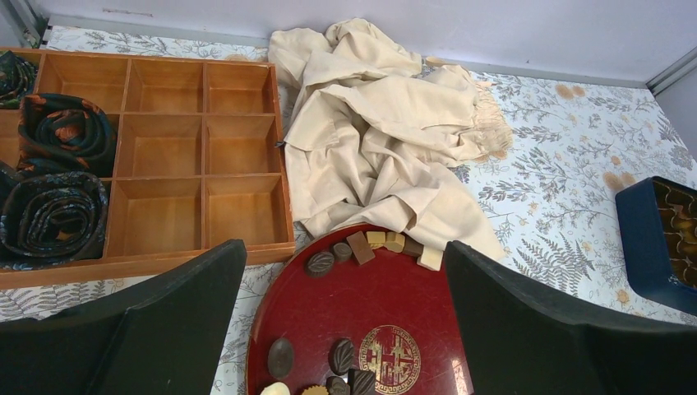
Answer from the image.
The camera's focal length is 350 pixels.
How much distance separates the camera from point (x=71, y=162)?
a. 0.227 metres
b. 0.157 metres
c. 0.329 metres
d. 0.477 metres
c.
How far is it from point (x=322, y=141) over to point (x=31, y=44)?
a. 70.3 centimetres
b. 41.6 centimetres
b.
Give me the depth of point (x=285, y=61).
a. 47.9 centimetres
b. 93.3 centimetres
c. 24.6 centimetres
a.
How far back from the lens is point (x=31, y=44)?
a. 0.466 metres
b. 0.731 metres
a.
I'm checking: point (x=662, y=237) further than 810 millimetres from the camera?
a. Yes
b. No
b.
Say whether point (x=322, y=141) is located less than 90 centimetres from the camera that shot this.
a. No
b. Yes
b.
